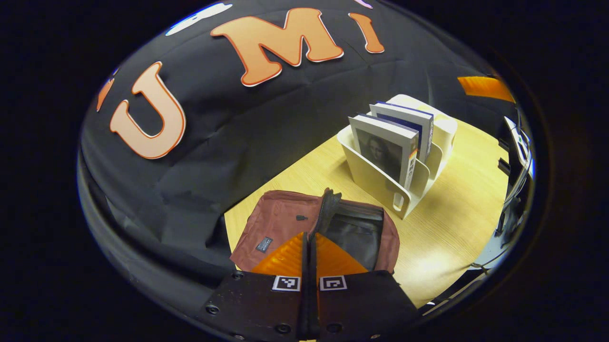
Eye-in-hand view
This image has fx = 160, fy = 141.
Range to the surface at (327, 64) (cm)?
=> 38.2cm
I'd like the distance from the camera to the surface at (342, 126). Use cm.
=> 63.5cm
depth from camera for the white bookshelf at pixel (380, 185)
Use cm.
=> 32.1cm
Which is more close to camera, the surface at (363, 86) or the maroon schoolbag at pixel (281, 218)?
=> the maroon schoolbag at pixel (281, 218)
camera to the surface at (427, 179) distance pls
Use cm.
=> 26.4cm
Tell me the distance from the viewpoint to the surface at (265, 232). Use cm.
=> 38.3cm
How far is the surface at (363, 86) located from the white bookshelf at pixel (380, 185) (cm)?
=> 49.8cm
